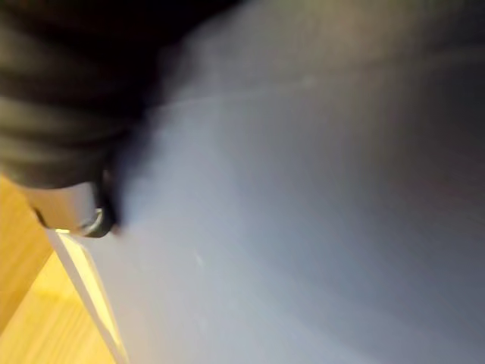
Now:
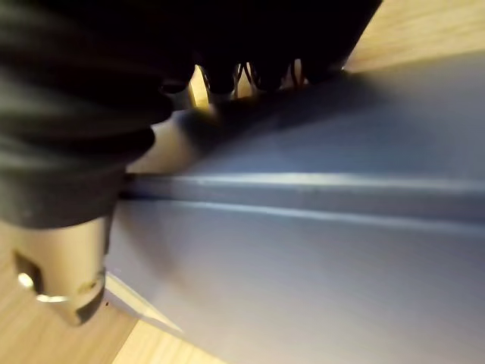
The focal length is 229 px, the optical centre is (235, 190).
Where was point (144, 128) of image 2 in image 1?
on the gripper
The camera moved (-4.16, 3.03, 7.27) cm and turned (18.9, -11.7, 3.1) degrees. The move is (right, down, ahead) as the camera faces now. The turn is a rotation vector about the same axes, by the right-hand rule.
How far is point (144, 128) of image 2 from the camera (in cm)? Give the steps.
Match in image 1: it moves with the camera, so can't triangulate
Depth ≈ 7.3 cm
